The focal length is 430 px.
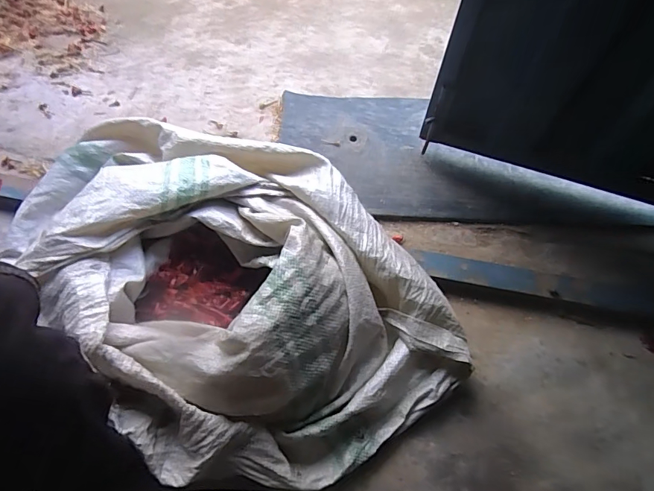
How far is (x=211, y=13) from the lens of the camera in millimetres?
1091

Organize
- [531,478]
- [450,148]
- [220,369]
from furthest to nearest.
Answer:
1. [450,148]
2. [531,478]
3. [220,369]

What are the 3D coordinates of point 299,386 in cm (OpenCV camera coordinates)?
(-3.6, 17.8, 54.8)

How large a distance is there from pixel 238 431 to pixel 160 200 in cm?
32.7

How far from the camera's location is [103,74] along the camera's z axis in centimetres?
97.8

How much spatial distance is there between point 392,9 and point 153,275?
38.39 inches

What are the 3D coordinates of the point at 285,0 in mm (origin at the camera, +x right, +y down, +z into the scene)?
(-113, -669, 1141)

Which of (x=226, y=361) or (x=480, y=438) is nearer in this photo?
(x=226, y=361)

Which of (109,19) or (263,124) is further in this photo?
(109,19)

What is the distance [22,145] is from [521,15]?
95.9cm

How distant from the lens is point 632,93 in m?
0.672

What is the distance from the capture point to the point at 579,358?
687 mm

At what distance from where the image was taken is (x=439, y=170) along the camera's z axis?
85.2 centimetres

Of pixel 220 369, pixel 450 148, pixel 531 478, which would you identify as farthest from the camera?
pixel 450 148

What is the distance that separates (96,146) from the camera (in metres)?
0.692

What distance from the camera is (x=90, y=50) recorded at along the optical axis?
1023 millimetres

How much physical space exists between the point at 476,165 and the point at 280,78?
0.482 metres

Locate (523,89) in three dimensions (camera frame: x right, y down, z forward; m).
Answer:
(0.331, -0.265, 0.720)

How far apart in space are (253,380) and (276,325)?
70 mm

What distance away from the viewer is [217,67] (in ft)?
3.244

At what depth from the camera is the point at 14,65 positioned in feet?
3.228

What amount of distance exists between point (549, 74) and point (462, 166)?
0.736ft

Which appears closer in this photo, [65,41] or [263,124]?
[263,124]
